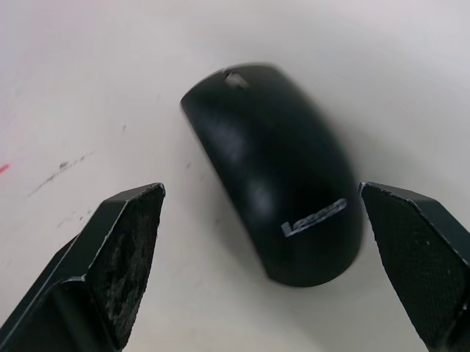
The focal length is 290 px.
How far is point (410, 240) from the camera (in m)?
0.07
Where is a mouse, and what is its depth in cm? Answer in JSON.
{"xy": [280, 161], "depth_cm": 11.3}
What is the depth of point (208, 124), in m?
0.13
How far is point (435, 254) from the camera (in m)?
0.06
